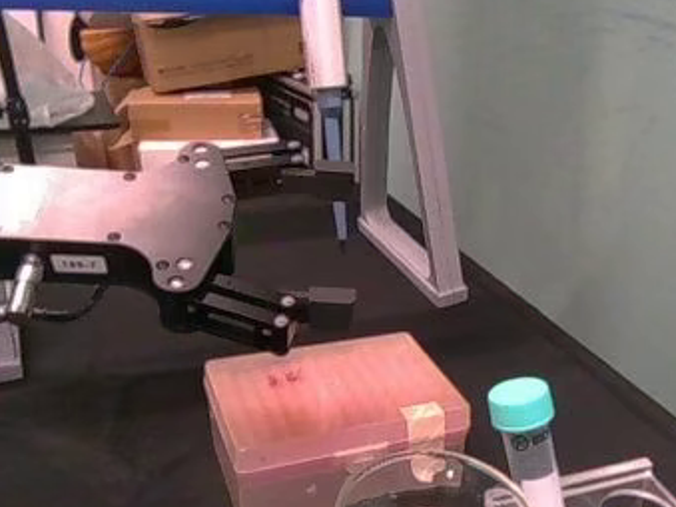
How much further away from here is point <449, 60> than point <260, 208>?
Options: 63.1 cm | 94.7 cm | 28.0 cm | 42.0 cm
63.1 cm
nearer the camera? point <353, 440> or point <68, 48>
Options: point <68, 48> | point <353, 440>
point <353, 440>
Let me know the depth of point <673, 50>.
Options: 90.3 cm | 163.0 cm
90.3 cm
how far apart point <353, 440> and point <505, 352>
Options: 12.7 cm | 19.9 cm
19.9 cm
